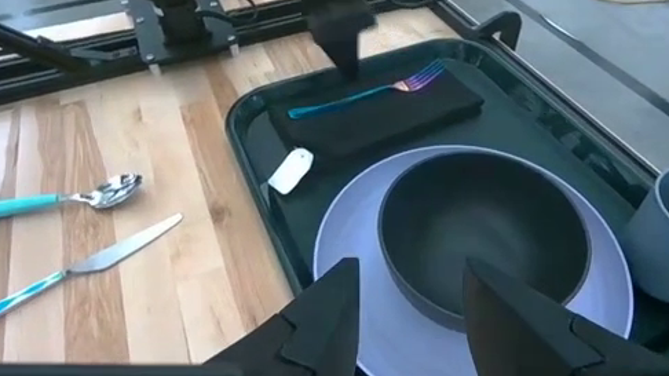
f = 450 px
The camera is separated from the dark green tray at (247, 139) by 20.3 inches.
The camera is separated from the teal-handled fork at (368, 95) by 21.6 inches.
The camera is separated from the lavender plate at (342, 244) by 15.3 inches.
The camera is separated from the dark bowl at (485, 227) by 14.6 inches.
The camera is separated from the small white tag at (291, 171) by 18.3 inches.
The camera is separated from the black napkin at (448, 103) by 20.8 inches.
